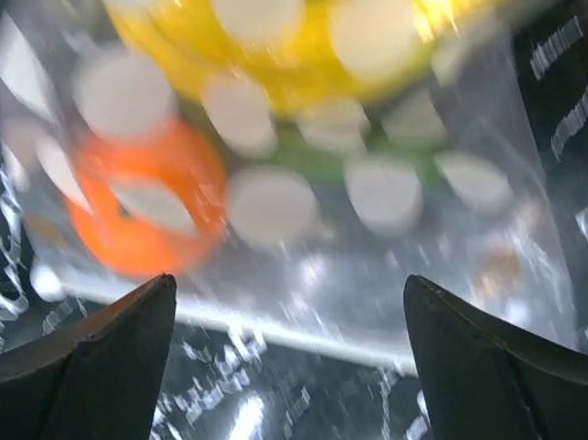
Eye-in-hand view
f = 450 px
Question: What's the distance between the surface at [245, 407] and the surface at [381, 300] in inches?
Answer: 4.7

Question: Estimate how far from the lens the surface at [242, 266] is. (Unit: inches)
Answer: 10.4

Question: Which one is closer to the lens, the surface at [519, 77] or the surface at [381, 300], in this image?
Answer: surface at [519, 77]

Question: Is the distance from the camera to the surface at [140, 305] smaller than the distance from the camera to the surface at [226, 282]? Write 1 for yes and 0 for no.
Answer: 1

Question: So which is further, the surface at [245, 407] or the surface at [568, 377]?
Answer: surface at [245, 407]

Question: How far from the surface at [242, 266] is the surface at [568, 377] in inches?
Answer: 8.3

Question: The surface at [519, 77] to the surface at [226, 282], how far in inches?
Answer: 7.5

